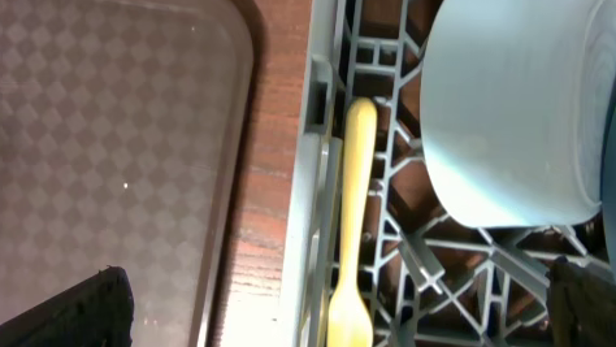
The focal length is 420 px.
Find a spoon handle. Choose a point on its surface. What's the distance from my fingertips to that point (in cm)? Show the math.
Where the fingertips would meet: at (330, 302), depth ≈ 9.5 cm
Spoon handle: at (359, 138), depth ≈ 23.7 cm
Forward = object depth - fingertip depth = 23.7 - 9.5 = 14.2 cm
Right of the fingertips ≈ 1.6 cm
Down from the fingertips ≈ -4.0 cm
Total distance = sqrt(forward^2 + right^2 + down^2) = sqrt(14.2^2 + 1.6^2 + (-4.0)^2) = 14.8 cm
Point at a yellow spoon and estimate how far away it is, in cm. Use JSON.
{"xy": [348, 325], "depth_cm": 23.8}
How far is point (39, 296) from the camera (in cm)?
27.5
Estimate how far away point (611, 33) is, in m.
0.16
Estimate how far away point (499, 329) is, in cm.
24.0
